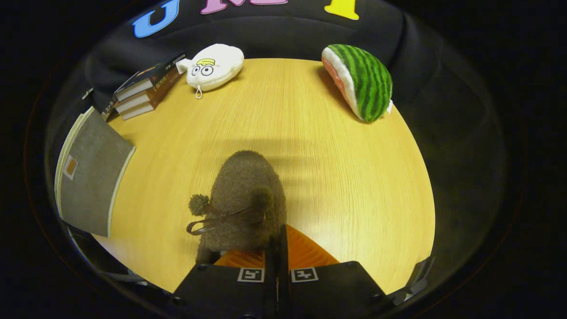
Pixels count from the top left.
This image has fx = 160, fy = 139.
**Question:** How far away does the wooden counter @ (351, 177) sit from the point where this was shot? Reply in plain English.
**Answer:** Depth: 23 centimeters.

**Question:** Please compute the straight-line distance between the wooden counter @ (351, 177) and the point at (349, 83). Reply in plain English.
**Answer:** Somewhere around 20 centimeters.

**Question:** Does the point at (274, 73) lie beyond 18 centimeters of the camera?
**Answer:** yes

